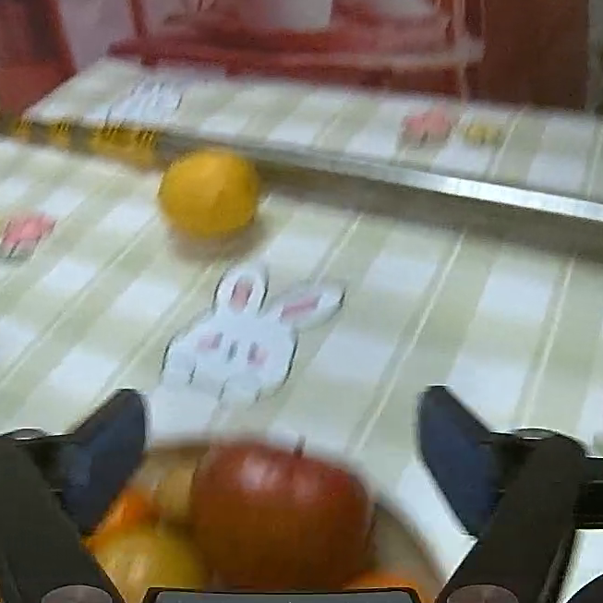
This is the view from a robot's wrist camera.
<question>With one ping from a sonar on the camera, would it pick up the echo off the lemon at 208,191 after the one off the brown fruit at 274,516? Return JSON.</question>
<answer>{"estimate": "yes"}</answer>
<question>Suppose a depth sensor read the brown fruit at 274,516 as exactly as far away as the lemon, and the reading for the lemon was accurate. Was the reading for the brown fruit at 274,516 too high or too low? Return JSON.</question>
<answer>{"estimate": "too high"}</answer>
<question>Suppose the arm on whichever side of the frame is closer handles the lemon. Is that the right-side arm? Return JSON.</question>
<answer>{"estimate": "no"}</answer>
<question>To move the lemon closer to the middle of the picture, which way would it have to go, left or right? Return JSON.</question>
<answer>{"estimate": "right"}</answer>
